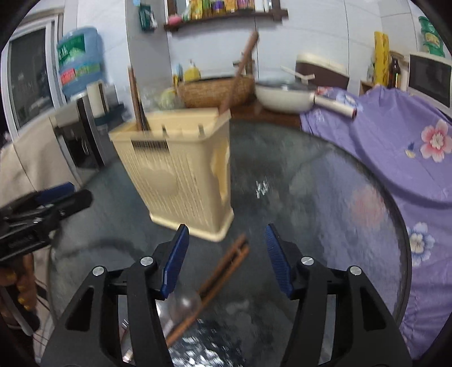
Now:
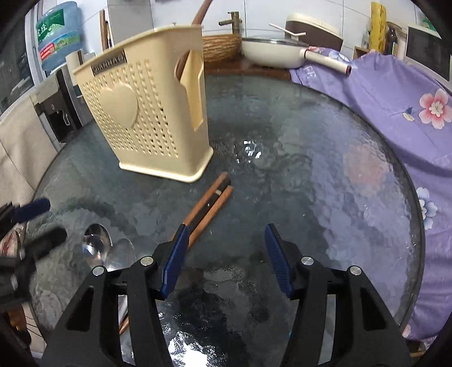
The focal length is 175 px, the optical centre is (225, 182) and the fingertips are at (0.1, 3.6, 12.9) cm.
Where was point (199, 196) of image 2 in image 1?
[223, 252]
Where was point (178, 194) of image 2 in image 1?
[205, 249]
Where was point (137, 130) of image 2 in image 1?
[174, 200]
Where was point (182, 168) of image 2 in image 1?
[210, 230]
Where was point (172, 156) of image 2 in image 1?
[202, 222]
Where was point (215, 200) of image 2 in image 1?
[237, 258]
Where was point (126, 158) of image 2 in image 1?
[158, 212]
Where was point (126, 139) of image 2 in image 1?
[161, 201]
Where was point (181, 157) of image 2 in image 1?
[210, 223]
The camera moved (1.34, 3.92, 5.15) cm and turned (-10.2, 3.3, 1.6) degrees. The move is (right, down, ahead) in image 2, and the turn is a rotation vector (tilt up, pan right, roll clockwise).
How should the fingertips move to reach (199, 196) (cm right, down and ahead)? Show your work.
In image 1: (223, 252)
Lens distortion: too large to triangulate
Estimated depth ≈ 18.2 cm
Right of the camera = (x - centre x) * depth / focal length = (199 - 225) * 18.2 / 175 = -2.7 cm
Down from the camera = (y - centre y) * depth / focal length = (196 - 182) * 18.2 / 175 = 1.5 cm
From the fingertips = (right, down, depth) - fingertips = (-2.7, 1.5, 18.2) - (0.1, 3.6, 12.9) = (-2.8, -2.1, 5.3) cm
Would the fingertips close on that exact spot? no
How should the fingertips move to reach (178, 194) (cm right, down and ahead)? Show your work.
In image 1: (205, 249)
Lens distortion: too large to triangulate
Estimated depth ≈ 18.5 cm
Right of the camera ≈ -5.2 cm
Down from the camera ≈ 1.3 cm
From the fingertips = (right, down, depth) - fingertips = (-5.2, 1.3, 18.5) - (0.1, 3.6, 12.9) = (-5.3, -2.3, 5.6) cm
Would the fingertips close on that exact spot? no
